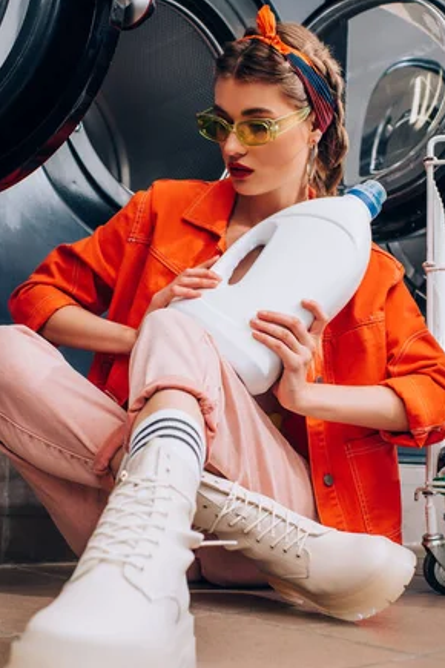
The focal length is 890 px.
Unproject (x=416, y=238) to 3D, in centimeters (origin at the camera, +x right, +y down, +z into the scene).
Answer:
(58, -28, 267)

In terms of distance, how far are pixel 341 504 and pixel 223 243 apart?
481mm

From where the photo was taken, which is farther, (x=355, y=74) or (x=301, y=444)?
(x=355, y=74)

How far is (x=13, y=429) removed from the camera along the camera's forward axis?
1324 millimetres

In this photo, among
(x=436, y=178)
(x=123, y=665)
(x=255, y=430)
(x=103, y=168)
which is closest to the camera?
(x=123, y=665)

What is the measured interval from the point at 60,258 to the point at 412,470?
1339 mm

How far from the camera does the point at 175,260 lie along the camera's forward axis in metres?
1.51

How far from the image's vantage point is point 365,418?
132 centimetres

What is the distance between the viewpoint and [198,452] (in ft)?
3.26

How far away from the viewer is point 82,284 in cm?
154

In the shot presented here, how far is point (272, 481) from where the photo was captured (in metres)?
1.30

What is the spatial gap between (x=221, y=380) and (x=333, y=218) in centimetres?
31

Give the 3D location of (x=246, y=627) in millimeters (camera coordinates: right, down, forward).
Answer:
(31, 380, 1138)

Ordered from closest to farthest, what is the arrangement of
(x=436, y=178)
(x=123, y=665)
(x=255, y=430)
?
(x=123, y=665), (x=255, y=430), (x=436, y=178)

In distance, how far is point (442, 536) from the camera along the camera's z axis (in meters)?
1.56

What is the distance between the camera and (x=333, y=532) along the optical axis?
1186mm

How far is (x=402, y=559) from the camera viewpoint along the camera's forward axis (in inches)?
46.1

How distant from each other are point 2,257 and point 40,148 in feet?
1.19

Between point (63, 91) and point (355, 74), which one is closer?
point (63, 91)

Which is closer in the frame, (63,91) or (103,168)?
(63,91)

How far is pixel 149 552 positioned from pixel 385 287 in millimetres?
749

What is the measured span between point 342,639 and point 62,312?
683 mm

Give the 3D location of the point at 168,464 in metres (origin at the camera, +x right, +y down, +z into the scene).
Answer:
(-0.06, 0.14, 0.92)
